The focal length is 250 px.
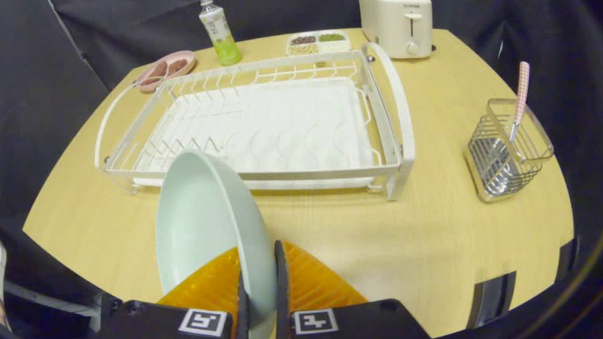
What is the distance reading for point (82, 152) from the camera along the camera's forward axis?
0.461 metres

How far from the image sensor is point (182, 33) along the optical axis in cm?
68.5

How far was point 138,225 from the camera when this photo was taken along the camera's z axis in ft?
1.019

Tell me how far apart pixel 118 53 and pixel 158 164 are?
32.09 inches

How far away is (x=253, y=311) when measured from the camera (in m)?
0.093

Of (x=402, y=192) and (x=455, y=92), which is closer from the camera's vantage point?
(x=402, y=192)

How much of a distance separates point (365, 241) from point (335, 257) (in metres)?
0.038

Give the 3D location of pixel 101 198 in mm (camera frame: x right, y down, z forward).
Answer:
(-376, 76, 353)

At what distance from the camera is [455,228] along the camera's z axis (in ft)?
0.810

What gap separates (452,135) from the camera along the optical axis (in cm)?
35.0

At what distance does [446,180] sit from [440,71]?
0.370 metres

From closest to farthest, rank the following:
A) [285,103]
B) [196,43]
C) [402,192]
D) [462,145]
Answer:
[402,192], [462,145], [285,103], [196,43]

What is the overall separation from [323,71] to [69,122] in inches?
40.30

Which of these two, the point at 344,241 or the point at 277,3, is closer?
the point at 344,241

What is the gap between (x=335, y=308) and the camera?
7.5 cm

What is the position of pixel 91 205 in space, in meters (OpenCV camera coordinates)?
(-0.402, 0.095, 0.343)

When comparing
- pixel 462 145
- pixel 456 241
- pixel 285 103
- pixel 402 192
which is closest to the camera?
pixel 456 241

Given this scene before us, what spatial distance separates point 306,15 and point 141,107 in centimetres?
62.5

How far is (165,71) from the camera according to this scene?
63.5cm

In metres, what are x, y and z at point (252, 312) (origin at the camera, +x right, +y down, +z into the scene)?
(-0.019, 0.076, 0.092)

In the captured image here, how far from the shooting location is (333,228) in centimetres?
27.4

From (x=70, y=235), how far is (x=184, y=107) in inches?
15.79

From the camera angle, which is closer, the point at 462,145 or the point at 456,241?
the point at 456,241
